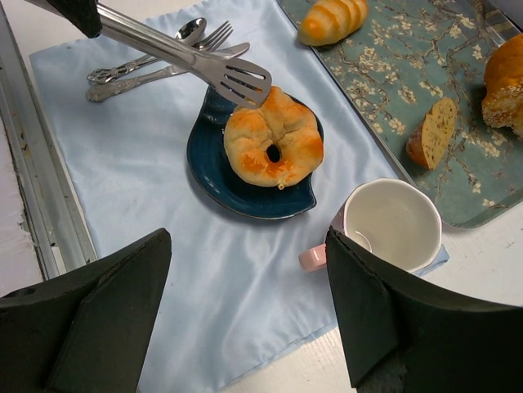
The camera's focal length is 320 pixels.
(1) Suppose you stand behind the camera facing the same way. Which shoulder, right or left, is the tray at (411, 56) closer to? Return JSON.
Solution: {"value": "right"}
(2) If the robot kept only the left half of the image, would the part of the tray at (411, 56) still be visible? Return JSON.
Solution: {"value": "no"}
